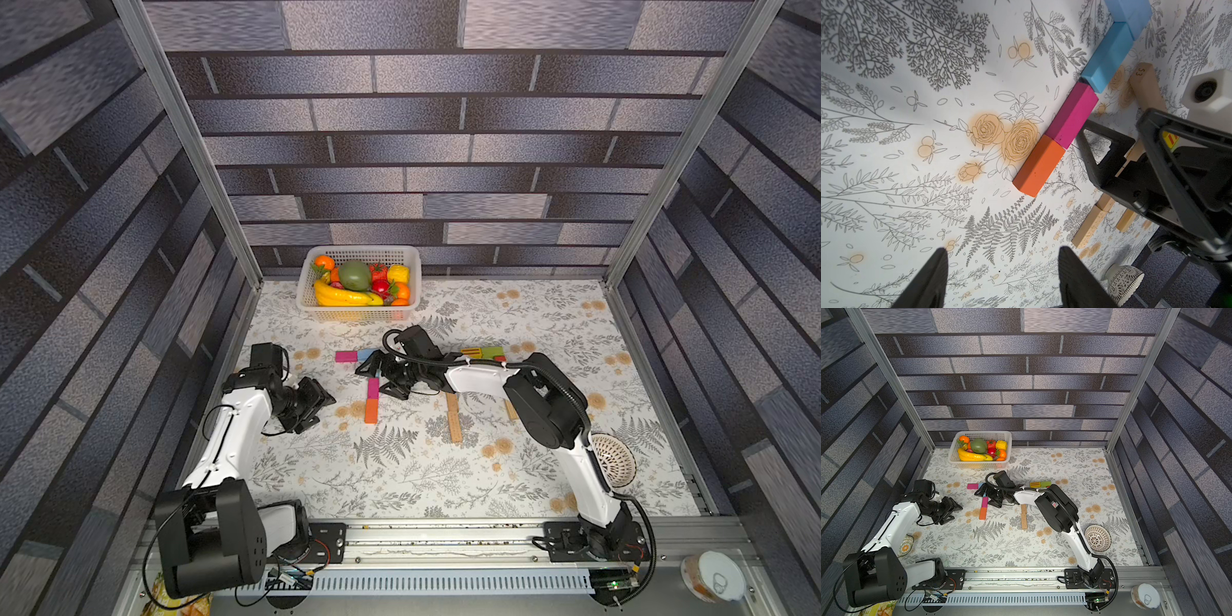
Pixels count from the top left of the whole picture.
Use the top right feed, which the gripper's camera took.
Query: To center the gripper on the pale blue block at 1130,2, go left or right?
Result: Right!
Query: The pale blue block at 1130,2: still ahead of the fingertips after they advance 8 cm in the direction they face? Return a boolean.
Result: True
